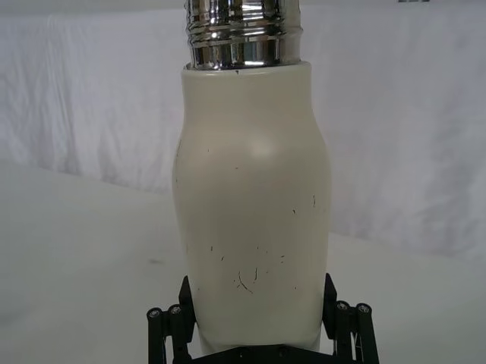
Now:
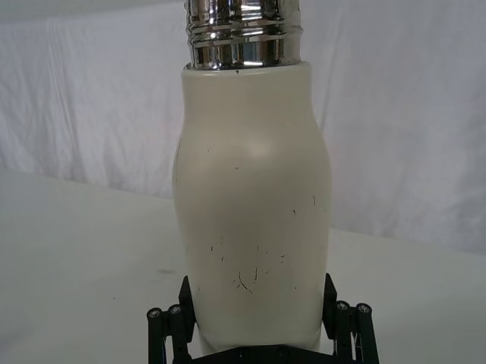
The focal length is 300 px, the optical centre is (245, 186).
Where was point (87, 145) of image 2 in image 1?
[83, 139]
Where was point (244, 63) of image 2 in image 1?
moved
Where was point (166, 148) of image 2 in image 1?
[160, 146]
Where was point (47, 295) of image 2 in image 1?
[46, 281]
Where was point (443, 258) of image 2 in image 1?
[411, 258]
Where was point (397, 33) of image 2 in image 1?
[378, 51]
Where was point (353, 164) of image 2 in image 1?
[335, 169]
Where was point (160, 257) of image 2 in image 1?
[152, 249]
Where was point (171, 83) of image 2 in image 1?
[168, 85]
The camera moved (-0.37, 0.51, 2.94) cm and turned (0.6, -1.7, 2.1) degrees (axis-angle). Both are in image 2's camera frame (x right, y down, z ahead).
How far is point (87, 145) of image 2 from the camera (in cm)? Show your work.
Match in image 1: (83, 139)
Lens distortion: small
With the camera's turn undone = (83, 139) rotated by (-0.6, 1.7, -2.1) degrees = (93, 149)
Shift in x = 93 - 87 = 6 px, too small to triangulate
Depth by eye ≈ 63.3 cm
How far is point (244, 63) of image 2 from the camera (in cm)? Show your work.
Match in image 1: it moved, so can't triangulate
Depth by eye ≈ 9.7 cm
